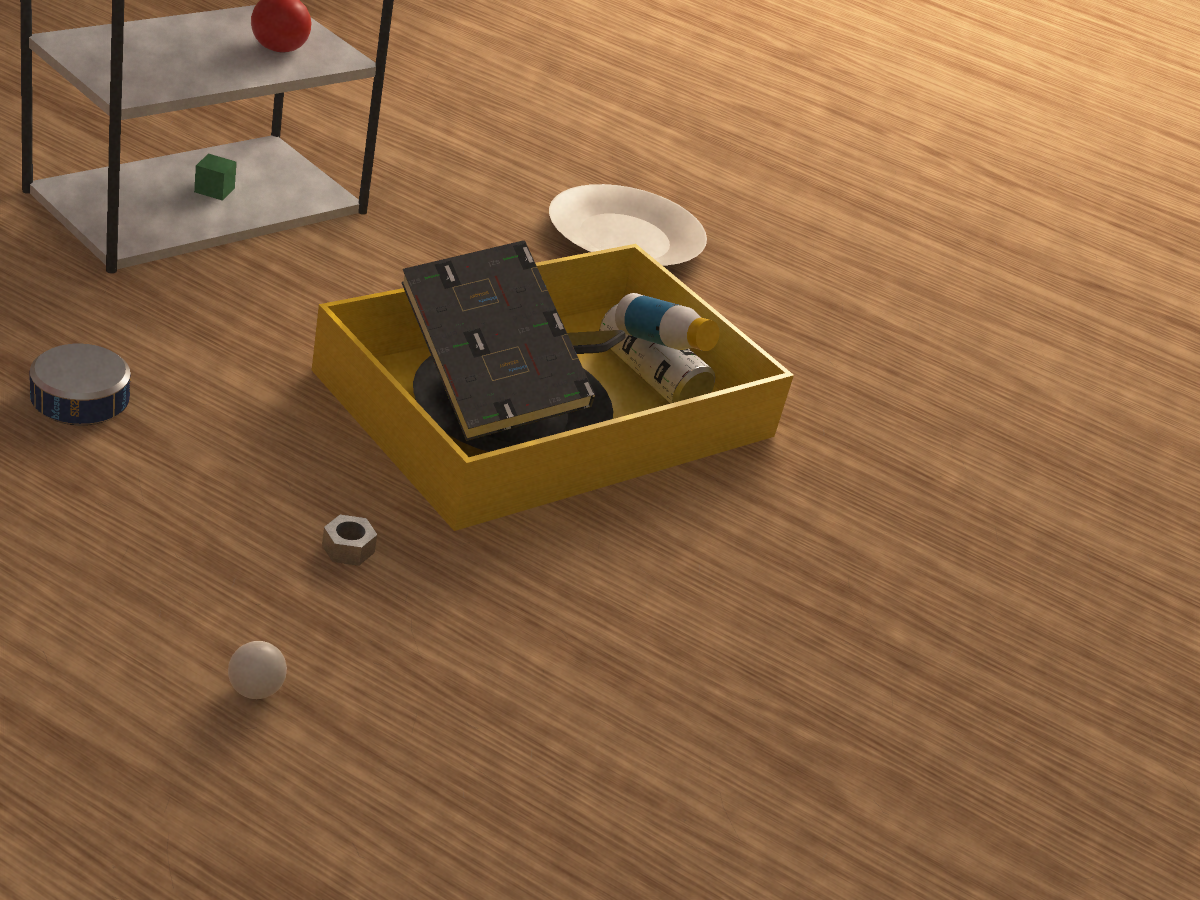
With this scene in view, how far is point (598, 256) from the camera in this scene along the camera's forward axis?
1.724m

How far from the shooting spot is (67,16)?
2.108 m

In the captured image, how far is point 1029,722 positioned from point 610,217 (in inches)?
32.87

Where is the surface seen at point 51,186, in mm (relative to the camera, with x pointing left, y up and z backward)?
(580, 278, -1742)

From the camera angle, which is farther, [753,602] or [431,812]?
[753,602]

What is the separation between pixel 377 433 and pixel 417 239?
1.271 feet

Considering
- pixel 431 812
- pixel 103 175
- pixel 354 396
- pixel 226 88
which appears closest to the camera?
pixel 431 812

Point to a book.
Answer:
(496, 339)

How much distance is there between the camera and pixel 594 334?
158.1 cm

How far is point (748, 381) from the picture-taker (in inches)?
65.01

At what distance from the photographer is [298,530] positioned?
4.567ft

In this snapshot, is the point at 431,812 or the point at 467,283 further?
the point at 467,283

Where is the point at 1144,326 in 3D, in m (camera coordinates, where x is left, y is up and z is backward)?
(-0.660, 0.150, -1.998)

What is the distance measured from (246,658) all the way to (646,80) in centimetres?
132.8

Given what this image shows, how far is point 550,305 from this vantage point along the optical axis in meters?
1.529

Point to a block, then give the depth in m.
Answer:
(215, 177), 1.774 m

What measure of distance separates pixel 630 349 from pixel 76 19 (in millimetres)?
943

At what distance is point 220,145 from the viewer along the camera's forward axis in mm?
1887

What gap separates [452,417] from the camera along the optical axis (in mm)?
1546
